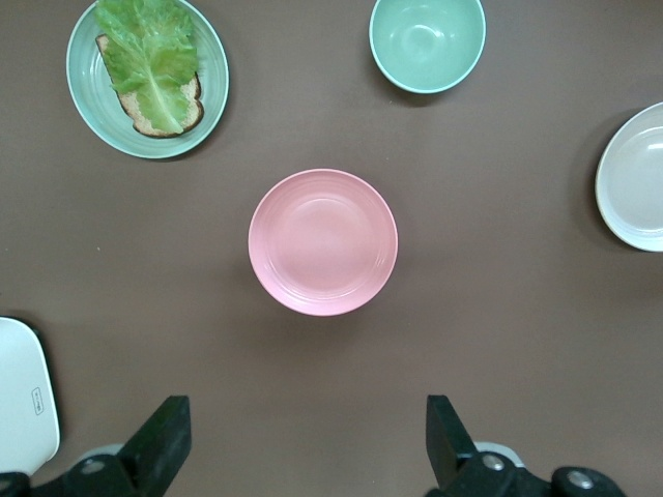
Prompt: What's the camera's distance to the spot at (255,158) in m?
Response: Roughly 0.534 meters.

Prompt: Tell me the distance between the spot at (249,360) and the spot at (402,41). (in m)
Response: 0.478 meters

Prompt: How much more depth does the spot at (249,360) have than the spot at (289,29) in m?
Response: Around 0.081 meters, I think.

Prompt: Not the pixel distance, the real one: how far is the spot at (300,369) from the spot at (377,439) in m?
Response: About 0.163 meters, straight-line.

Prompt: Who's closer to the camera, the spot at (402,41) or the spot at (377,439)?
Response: The spot at (402,41) is in front.

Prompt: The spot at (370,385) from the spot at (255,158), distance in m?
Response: Estimated: 0.363 meters.

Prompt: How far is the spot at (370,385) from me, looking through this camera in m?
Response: About 0.592 meters from the camera.

